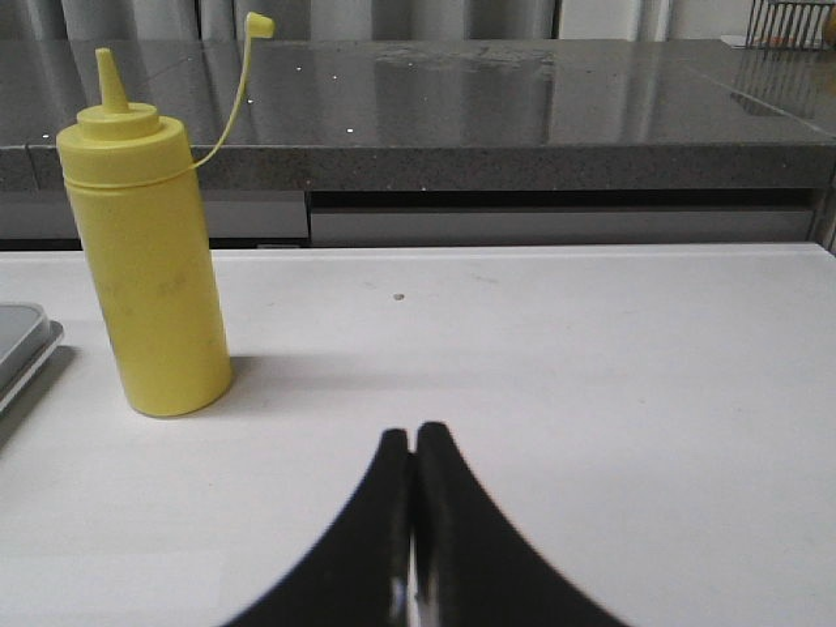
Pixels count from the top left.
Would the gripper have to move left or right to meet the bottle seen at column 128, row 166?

left

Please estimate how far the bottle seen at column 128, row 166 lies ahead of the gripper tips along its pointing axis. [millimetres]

210 millimetres

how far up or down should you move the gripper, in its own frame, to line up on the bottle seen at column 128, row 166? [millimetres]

up: 22 millimetres

